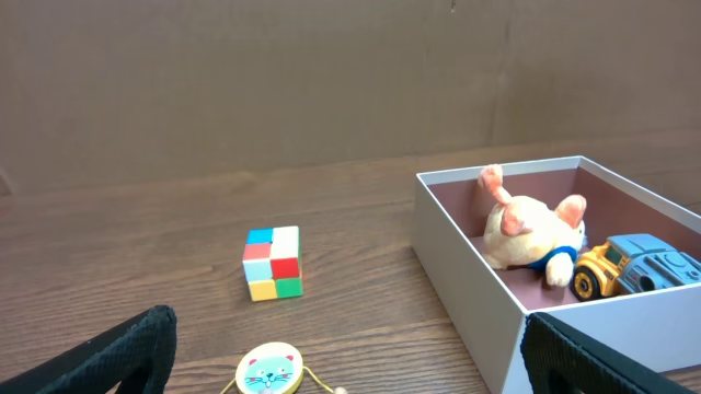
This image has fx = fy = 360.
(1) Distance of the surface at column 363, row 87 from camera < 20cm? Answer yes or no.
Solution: No
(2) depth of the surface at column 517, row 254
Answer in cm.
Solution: Approximately 34.1cm
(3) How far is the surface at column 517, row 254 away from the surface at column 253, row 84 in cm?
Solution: Approximately 42.9cm
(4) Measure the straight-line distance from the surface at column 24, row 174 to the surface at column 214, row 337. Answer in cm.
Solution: Approximately 48.0cm
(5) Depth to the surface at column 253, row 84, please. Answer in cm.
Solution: Approximately 53.7cm
